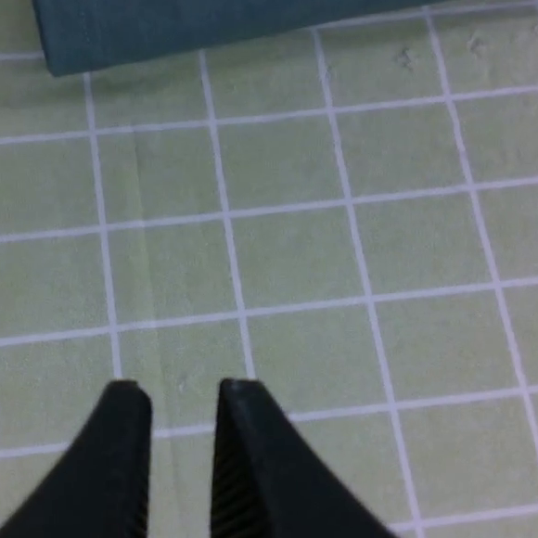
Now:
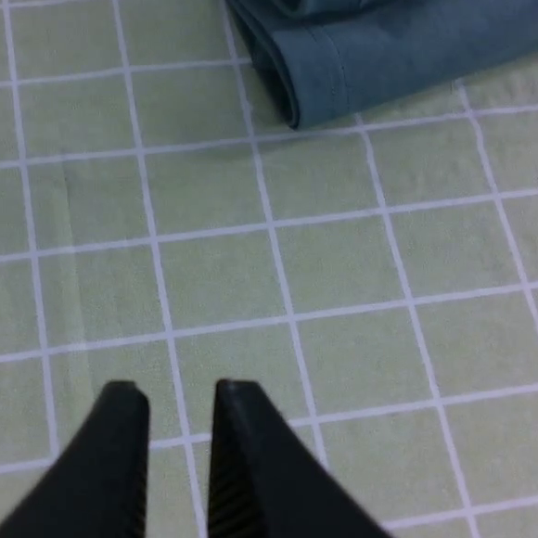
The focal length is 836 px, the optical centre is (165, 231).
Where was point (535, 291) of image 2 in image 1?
out of view
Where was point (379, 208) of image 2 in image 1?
[466, 184]
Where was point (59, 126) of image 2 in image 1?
[130, 96]
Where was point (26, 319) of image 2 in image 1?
[95, 295]
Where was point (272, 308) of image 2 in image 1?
[349, 288]
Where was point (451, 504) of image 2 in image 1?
[537, 497]
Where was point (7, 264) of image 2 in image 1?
[77, 238]
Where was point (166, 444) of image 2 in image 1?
hidden
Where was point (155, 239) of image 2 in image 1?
[227, 214]
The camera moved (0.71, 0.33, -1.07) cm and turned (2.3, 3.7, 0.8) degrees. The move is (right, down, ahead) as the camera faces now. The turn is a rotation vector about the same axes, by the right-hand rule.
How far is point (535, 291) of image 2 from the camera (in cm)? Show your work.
Same point in image 1: out of view, so can't triangulate
Depth ≈ 33.2 cm
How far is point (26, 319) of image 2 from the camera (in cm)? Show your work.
Same point in image 1: (95, 295)
Lens distortion: small
With the camera's turn undone = (95, 295) rotated by (-2.3, -3.7, -0.8) degrees = (41, 331)
Disparity in x = 41 - 26 = 15 px
Pixels from centre = 41 - 165 = -124 px
Depth = (focal length · move right - pixels from centre · move ahead) / disparity = (836 · 0.71 - (-124) · (-1.07)) / 15 = (593.56 - 132.68) / 15 = 460.88 / 15 = 30.7 cm
